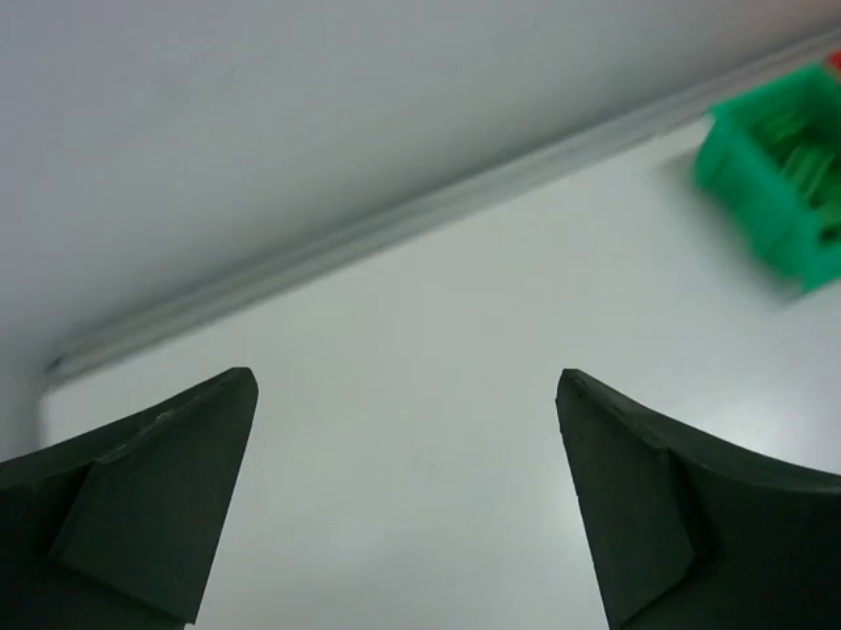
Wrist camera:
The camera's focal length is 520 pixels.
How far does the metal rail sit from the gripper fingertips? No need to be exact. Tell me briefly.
Looks like 0.44 metres.
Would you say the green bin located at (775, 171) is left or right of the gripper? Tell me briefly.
Right.
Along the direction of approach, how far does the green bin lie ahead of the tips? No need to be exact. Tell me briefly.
Roughly 0.29 metres.
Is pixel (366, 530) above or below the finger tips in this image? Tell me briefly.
In the image, pixel (366, 530) is below the finger tips.
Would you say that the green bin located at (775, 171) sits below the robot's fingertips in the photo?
No.
